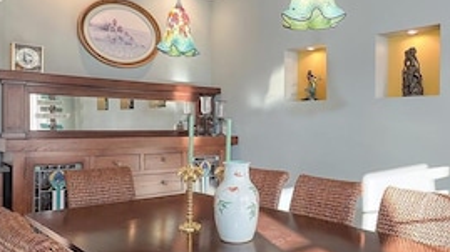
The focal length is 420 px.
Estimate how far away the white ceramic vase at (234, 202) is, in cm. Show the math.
Opposite edges: (236, 160), (236, 243)
True span ≈ 33.5 cm
Apparent span = 243 - 160 = 83 px
Depth = focal length * true span / apparent span = 420 * 33.5 / 83 = 169.5 cm
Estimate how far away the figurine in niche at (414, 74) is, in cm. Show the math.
Opposite edges: (412, 46), (412, 96)
True span ≈ 35.2 cm
Apparent span = 96 - 46 = 50 px
Depth = focal length * true span / apparent span = 420 * 35.2 / 50 = 295.7 cm
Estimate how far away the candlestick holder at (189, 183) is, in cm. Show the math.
Opposite edges: (191, 163), (189, 233)
True span ≈ 30.6 cm
Apparent span = sqrt((191 - 189)^2 + (233 - 163)^2) = 70 px
Depth = focal length * true span / apparent span = 420 * 30.6 / 70 = 183.6 cm
